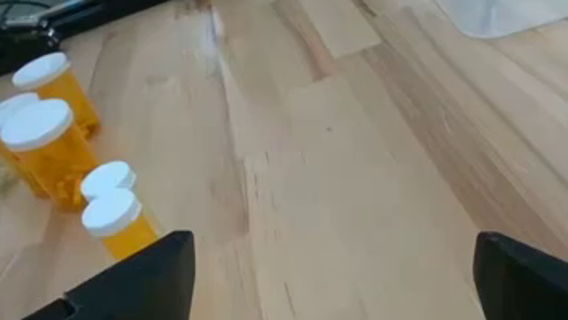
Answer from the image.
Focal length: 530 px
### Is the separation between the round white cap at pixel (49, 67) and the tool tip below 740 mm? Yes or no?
yes

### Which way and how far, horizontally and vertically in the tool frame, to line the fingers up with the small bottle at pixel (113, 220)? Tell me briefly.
Go 9 cm left and 5 cm down.

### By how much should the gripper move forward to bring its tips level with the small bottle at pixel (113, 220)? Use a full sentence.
The along-axis distance from the fingertips to the small bottle at pixel (113, 220) works out to 12 cm.

